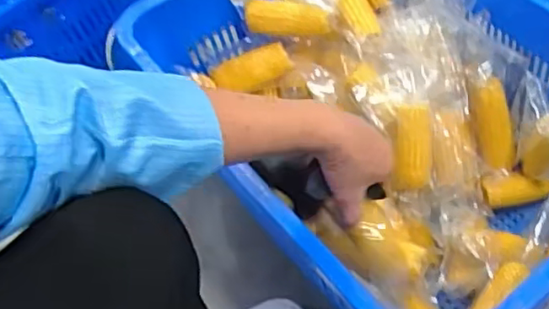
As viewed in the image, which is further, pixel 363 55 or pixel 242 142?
pixel 363 55

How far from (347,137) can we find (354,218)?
98mm

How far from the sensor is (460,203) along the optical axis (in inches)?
29.79

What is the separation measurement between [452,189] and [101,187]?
0.487 meters

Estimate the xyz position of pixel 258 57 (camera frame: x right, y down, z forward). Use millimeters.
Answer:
(-19, -136, 875)

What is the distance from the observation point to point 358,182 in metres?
0.550

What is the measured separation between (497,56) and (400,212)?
247 millimetres

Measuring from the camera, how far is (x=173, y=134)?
441mm

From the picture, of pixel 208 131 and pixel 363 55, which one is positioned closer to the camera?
pixel 208 131

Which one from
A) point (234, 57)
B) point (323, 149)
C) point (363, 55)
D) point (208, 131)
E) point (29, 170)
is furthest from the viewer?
point (234, 57)

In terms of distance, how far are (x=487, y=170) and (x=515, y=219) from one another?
10.0cm

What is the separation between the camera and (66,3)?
2.971 feet

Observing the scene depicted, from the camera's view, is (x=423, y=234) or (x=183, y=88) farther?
(x=423, y=234)

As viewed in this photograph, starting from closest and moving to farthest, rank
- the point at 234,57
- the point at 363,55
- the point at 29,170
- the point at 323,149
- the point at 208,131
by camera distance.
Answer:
the point at 29,170, the point at 208,131, the point at 323,149, the point at 363,55, the point at 234,57

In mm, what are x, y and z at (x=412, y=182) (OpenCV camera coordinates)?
(179, 36, 758)

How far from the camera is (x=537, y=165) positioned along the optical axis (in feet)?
2.531

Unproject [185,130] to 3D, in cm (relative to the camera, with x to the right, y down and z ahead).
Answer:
(-6.0, -1.7, 44.6)

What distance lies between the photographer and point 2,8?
2.787ft

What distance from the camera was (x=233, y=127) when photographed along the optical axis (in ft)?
1.601

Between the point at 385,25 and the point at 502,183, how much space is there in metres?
0.288

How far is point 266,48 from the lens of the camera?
87.1 cm

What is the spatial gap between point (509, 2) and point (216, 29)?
1.342 ft

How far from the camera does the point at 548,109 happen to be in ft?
2.505
